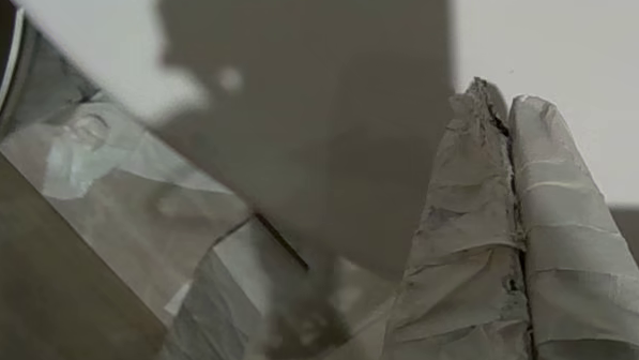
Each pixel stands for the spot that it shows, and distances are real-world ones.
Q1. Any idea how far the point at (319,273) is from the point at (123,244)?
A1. 9.3 inches

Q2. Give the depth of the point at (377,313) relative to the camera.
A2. 35.9 inches

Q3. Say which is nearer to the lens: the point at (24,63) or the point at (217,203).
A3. the point at (24,63)

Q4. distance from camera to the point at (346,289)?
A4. 35.5 inches

